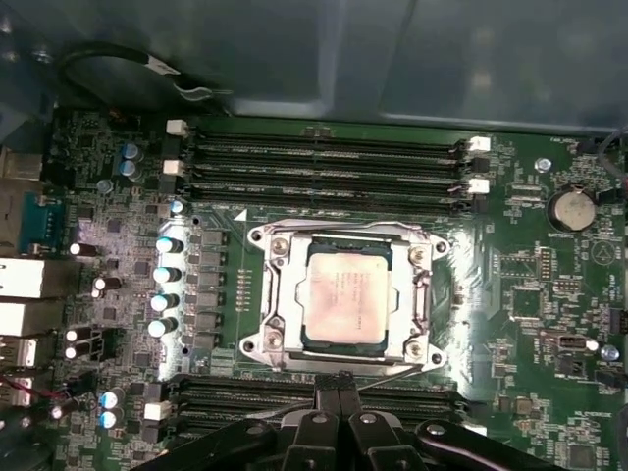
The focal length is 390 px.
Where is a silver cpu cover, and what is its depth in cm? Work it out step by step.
Position in the image: (349, 298)
Edge pixels: (262, 294), (428, 300)
Size in the image = sqrt((428 - 262)^2 + (300 - 294)^2) = 166 px
Actual size ≈ 8.3 cm
Distance = focal length * actual size / size in the image = 390 * 8.3 / 166 = 19.5 cm
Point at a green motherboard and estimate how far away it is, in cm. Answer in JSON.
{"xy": [526, 296], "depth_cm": 19.7}
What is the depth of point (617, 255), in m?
0.199
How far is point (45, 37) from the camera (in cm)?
14.4
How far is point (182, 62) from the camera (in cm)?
16.2
